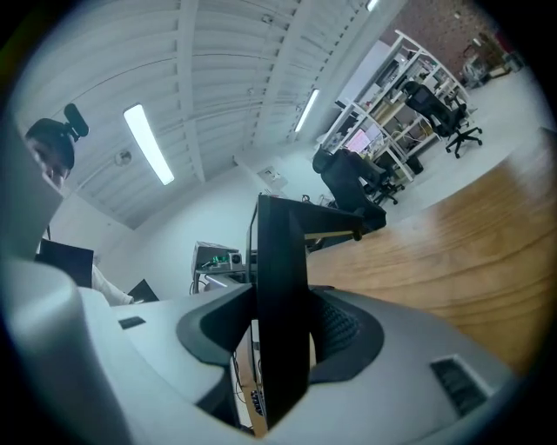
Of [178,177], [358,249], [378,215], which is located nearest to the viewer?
[358,249]

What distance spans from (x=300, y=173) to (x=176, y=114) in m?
2.864

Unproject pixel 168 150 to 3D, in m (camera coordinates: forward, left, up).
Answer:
(1.508, 1.669, 1.044)

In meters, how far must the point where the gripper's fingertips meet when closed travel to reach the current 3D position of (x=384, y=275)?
0.286

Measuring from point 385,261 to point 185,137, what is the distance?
8.350 ft

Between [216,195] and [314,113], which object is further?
[314,113]

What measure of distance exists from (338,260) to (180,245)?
2.555 meters

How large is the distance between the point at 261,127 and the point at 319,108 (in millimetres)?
1969

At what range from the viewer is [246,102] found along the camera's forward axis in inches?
71.53

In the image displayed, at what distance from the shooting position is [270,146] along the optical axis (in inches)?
132.65

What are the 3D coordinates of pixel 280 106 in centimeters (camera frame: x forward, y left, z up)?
(246.1, -4.9, 259.4)

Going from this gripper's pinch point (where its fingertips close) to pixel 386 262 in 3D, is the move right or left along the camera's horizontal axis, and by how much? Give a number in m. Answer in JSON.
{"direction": "right", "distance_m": 0.268}

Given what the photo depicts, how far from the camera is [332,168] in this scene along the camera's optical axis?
105.1 centimetres

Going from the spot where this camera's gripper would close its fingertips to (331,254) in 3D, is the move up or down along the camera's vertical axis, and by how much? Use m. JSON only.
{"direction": "down", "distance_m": 0.100}

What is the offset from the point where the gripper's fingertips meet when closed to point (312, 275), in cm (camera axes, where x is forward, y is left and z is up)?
(43.8, -15.4, -19.2)

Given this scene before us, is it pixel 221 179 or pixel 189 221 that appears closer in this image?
pixel 189 221

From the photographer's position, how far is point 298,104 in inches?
109.34

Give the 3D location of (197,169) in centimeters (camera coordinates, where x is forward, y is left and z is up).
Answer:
(217.2, 152.3, 95.7)

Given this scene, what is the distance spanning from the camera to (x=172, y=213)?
85.16 inches

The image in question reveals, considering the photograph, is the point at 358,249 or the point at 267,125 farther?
the point at 267,125

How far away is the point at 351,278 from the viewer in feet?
1.078

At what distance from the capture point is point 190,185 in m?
2.442

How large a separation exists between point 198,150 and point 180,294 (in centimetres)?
240.4

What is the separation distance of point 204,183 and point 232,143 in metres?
1.051

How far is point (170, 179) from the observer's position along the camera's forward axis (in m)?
1.514

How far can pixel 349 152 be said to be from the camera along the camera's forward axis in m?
1.637

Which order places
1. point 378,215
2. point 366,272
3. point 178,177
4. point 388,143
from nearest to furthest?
point 366,272 < point 378,215 < point 388,143 < point 178,177
